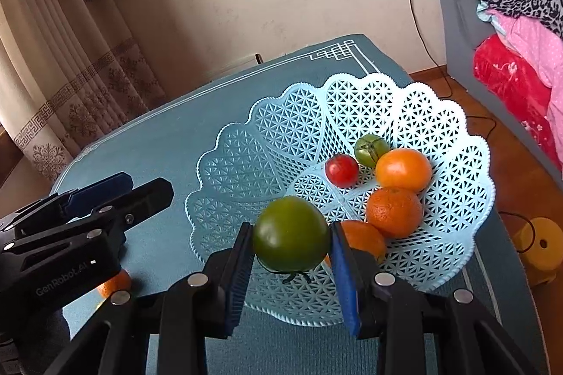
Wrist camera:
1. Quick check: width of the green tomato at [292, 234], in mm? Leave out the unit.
33
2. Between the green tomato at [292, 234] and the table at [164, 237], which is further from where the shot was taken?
table
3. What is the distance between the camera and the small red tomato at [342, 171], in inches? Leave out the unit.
7.9
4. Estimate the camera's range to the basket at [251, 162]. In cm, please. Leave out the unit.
23.7
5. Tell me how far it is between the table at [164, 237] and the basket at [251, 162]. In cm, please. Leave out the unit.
12.8
